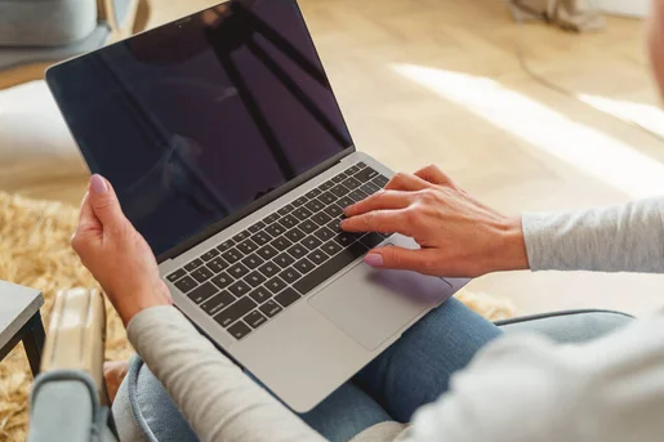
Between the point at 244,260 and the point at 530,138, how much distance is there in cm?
147

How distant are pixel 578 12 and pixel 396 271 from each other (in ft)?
7.20

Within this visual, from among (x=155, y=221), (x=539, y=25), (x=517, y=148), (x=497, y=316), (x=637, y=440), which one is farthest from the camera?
(x=539, y=25)

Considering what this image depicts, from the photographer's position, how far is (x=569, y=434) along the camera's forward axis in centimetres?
38

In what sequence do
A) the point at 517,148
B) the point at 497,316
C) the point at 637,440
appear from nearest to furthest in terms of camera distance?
the point at 637,440 < the point at 497,316 < the point at 517,148

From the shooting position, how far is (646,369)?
0.38 meters

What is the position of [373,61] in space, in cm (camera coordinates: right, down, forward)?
(15, -56, 250)

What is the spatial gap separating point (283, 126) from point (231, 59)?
0.38ft

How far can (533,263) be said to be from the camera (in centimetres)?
88

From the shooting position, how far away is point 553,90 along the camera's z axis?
7.74 ft

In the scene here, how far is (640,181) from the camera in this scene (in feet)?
6.43

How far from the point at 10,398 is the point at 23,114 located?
1.08 metres

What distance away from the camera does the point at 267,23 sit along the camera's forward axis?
0.98m

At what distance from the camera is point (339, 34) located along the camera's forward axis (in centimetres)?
266

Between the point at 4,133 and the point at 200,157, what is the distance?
1.35m

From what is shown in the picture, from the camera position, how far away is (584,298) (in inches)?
63.3

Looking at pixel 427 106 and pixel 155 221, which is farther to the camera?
pixel 427 106

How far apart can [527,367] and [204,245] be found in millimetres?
548

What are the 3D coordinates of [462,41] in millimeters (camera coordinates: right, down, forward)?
(484, -666, 2635)

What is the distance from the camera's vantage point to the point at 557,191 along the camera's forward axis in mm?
1918

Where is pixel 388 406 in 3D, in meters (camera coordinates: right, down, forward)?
(0.07, 0.22, 0.84)

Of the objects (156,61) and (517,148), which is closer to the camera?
(156,61)

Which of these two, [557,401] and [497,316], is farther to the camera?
[497,316]
